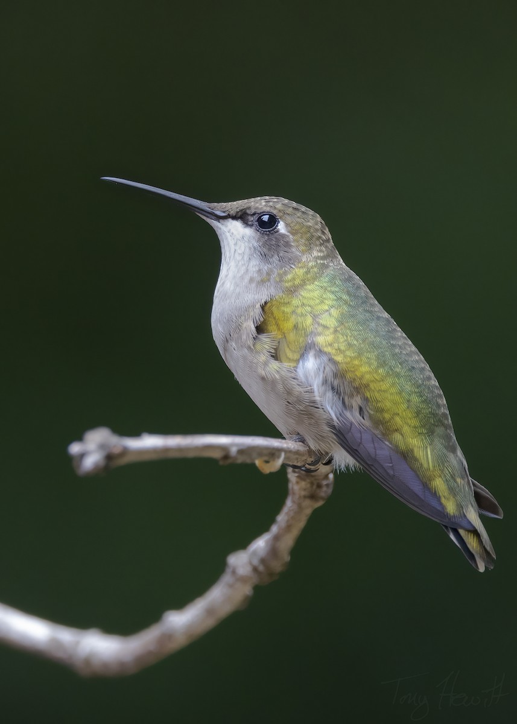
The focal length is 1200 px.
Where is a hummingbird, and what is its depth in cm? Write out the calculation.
Location: (336, 362)
Endpoints: (110, 177), (492, 565)
Apparent size = √((492 - 110)² + (565 - 177)²) = 544 px
Physical size ≈ 8.0 cm
Depth = focal length · physical size / apparent size = 1200 · 8.0 / 544 = 17.6 cm
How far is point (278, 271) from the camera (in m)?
0.186
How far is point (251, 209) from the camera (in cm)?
19.0
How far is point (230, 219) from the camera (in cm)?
19.1
